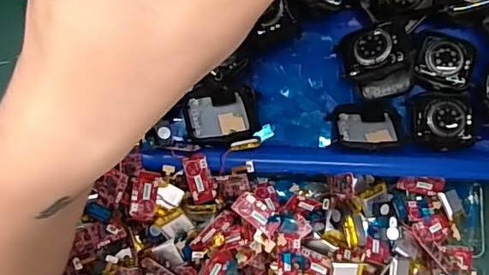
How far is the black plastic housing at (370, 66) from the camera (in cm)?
31.3
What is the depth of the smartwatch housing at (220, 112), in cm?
30.5
